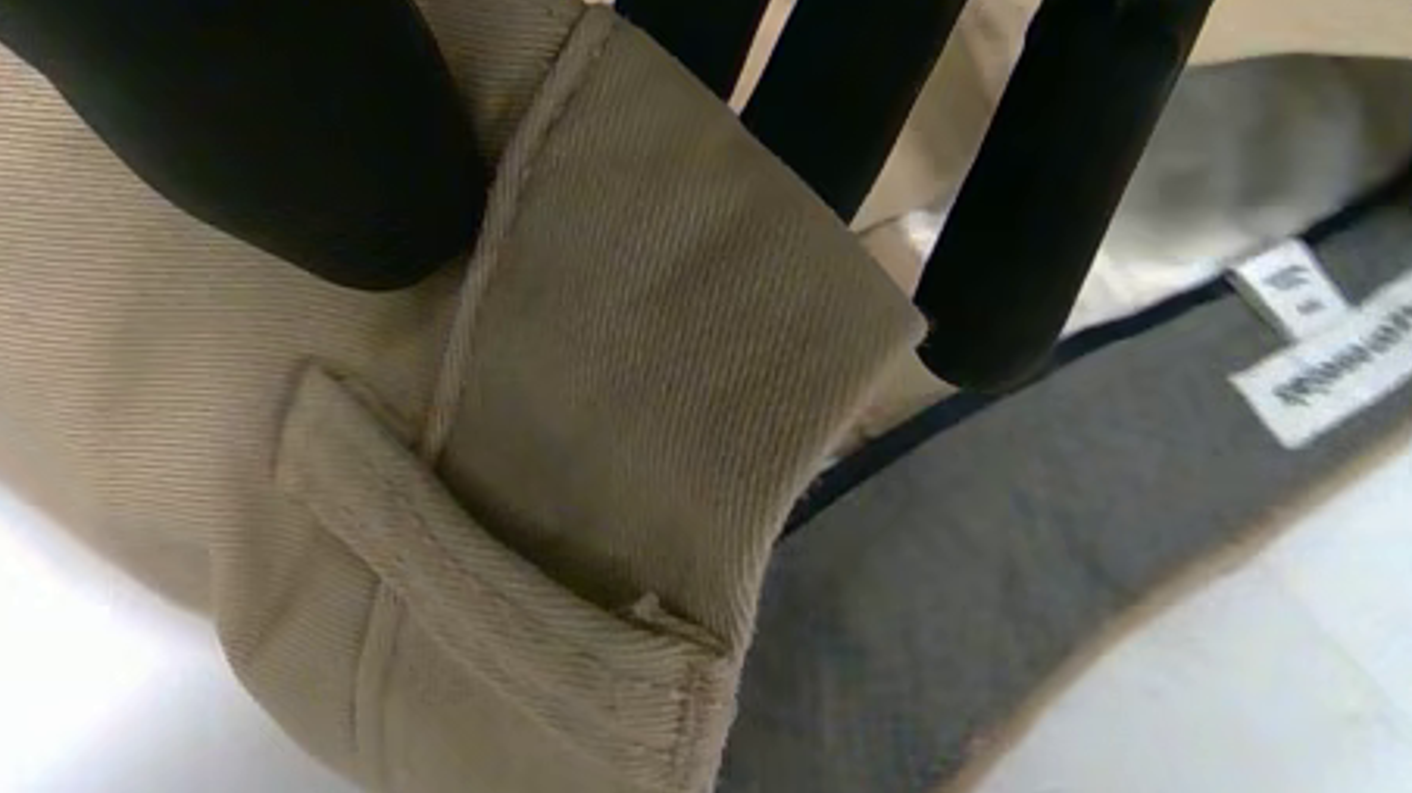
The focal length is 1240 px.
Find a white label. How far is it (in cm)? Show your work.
Location: (1379, 341)
Edges: (1356, 306), (1405, 386)
Apparent span = √((1405 − 1356)² + (386 − 306)²) = 94 px
Physical span ≈ 1.9 cm
Distance from the camera = focal length × physical span ÷ apparent span = 1240 × 1.9 ÷ 94 = 25.1 cm
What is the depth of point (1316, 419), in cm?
23.8
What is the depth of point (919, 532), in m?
0.198
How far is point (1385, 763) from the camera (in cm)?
19.7
